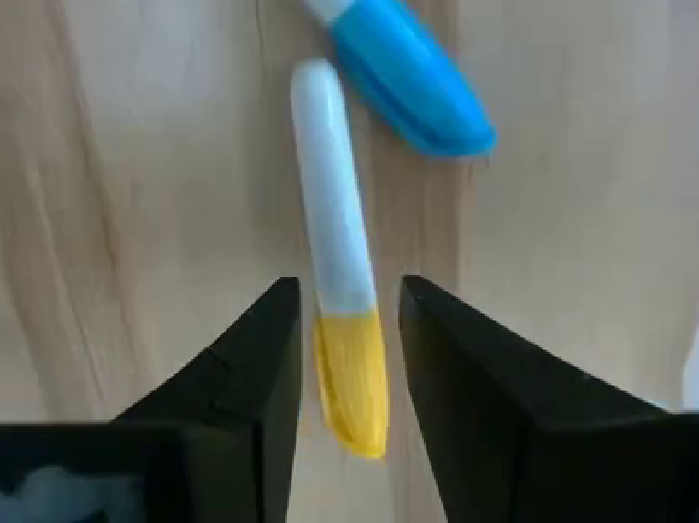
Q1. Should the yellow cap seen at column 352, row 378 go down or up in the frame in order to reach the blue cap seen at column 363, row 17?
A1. Up.

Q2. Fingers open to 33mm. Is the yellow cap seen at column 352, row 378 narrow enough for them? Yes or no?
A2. Yes.

